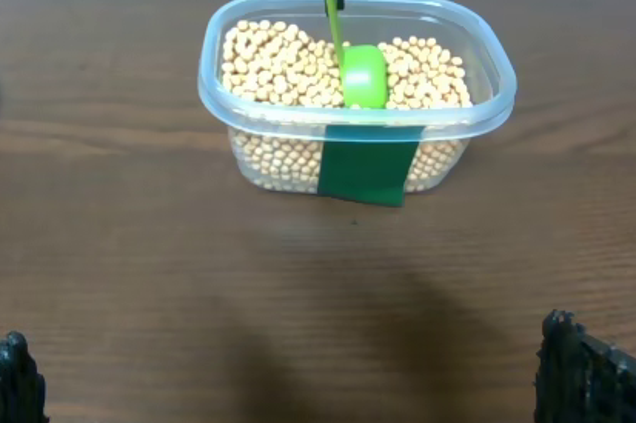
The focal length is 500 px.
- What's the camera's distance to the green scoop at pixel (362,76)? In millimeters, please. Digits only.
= 280
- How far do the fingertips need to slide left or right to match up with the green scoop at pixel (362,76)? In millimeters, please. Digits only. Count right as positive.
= 46
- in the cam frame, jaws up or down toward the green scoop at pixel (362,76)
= up
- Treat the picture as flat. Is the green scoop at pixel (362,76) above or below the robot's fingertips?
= above
